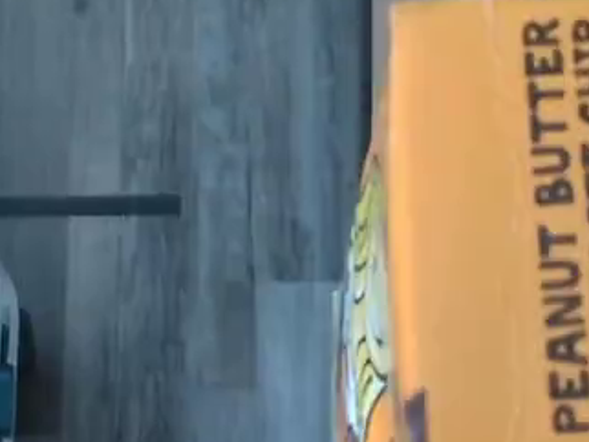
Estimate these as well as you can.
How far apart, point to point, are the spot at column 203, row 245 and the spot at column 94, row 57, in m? Around 0.209 metres.
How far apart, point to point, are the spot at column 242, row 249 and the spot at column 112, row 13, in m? Around 0.260 metres.
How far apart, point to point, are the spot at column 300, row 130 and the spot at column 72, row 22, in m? Around 0.239 metres.
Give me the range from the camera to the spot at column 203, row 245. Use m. 1.014 metres from the camera.
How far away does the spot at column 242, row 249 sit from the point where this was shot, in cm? The spot at column 242, row 249 sits about 101.4 centimetres away.
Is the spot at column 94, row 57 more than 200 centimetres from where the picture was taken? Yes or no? No.
